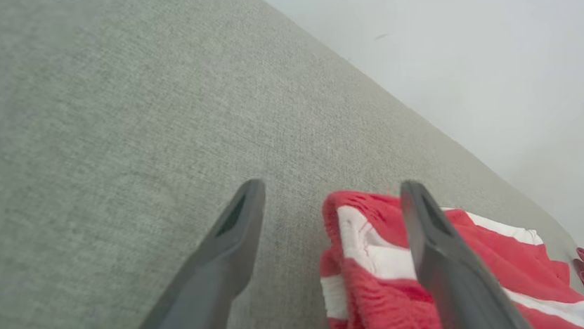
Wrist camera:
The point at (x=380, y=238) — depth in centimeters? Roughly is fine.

13 centimetres

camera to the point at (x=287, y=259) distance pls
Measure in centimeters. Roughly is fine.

14 centimetres

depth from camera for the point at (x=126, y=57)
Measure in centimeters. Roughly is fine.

16 centimetres

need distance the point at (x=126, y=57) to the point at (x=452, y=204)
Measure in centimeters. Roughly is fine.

25 centimetres

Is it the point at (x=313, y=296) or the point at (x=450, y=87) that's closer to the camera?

the point at (x=313, y=296)

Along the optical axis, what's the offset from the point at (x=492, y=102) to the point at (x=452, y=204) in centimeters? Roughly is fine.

-32 centimetres

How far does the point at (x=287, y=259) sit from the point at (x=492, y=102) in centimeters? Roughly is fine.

60 centimetres

